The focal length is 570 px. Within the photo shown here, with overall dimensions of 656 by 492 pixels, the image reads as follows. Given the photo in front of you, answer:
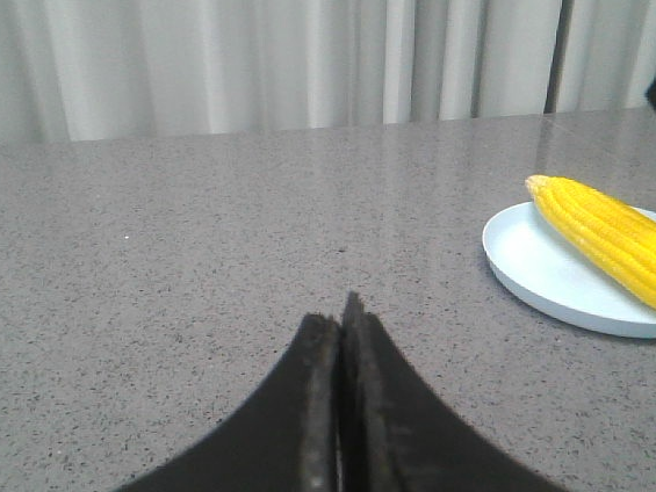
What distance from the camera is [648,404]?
320 millimetres

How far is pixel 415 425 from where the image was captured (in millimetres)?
78

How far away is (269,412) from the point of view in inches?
3.19

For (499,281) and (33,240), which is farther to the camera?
(33,240)

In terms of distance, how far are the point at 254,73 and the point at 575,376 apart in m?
0.558

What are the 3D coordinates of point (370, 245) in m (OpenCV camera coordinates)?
(0.037, -0.001, 0.484)

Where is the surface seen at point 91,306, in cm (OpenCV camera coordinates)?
(-16.9, 4.3, 41.6)

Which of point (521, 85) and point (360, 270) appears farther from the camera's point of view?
point (521, 85)

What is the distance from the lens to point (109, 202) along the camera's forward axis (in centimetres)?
56.9

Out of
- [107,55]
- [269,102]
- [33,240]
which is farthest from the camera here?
[269,102]

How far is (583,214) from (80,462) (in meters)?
0.376

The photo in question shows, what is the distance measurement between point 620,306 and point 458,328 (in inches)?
4.68

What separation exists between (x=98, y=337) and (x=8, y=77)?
0.475m

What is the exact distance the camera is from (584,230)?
0.429m

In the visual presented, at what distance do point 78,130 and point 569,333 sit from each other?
62.5 cm

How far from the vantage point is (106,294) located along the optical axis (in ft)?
1.407

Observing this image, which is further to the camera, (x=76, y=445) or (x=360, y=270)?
(x=360, y=270)

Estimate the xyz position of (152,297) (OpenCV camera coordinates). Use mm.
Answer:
(-128, 38, 423)

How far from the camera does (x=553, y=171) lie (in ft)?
2.036

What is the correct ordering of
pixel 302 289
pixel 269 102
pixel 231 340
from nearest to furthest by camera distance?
pixel 231 340, pixel 302 289, pixel 269 102

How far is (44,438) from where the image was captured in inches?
12.29

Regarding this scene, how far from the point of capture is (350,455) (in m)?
0.096

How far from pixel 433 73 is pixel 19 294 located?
583 millimetres
